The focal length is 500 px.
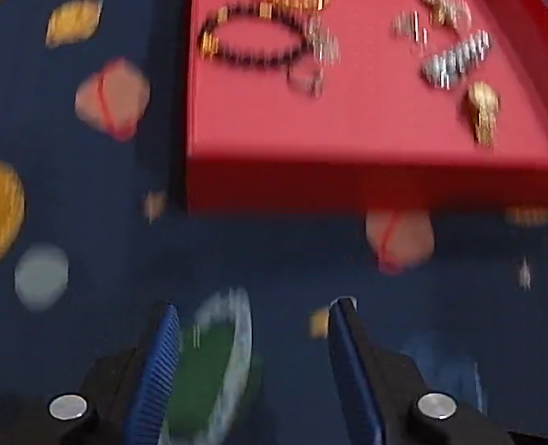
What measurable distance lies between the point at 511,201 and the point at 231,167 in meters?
0.147

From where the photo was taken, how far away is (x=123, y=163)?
0.231m

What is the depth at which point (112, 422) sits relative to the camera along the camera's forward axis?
0.077 meters

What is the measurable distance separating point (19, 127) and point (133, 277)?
4.19 inches

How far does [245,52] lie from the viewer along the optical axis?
0.889ft

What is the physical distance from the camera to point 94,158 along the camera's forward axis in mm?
230

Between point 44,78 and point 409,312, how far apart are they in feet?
0.748

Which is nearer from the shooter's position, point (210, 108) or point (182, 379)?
point (182, 379)

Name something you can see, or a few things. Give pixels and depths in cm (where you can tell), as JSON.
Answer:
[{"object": "red tray", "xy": [397, 175], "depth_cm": 20.4}, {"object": "dark blue planet-print cloth", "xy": [8, 304], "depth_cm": 18.8}, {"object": "black bead bracelet", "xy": [251, 36]}]

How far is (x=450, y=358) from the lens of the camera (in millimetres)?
207

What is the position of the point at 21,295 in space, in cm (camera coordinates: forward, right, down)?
(19.1, -10.6, 3.3)

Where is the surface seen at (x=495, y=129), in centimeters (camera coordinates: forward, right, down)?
(28.1, 13.7, -5.5)

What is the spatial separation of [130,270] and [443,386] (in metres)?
0.144

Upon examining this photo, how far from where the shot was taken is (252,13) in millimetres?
294

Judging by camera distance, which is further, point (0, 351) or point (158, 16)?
point (158, 16)

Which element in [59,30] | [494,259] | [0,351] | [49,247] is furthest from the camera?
[59,30]

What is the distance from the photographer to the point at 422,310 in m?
0.217

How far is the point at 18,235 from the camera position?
20.4 centimetres
